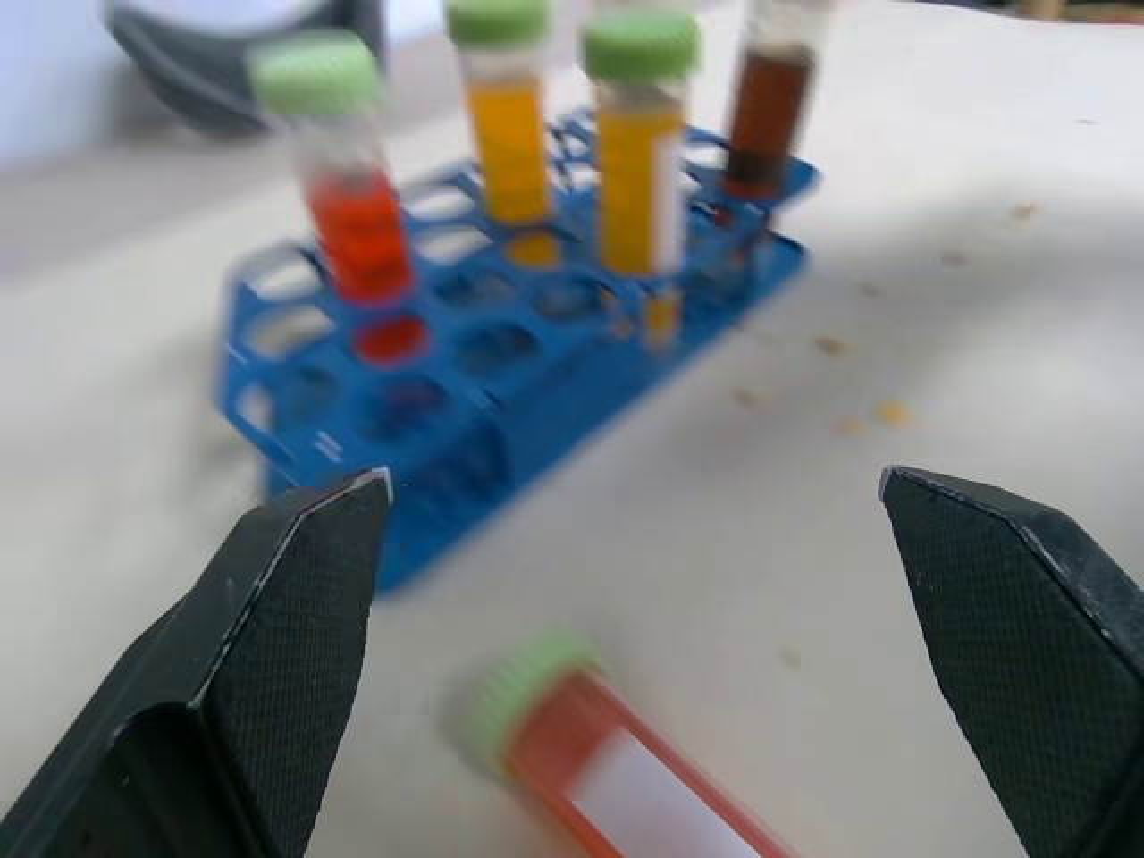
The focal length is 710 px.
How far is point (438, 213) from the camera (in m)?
0.28
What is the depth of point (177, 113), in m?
0.46
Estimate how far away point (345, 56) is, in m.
0.19
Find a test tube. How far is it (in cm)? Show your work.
Position in the image: (783, 27)
Edge pixels: (738, 92), (803, 102)
Size in the image = √((803 − 738)² + (102 − 92)²) = 66 px
Real size ≈ 2.4 cm
Depth = focal length × real size ÷ size in the image = 710 × 2.4 ÷ 66 = 25.8 cm
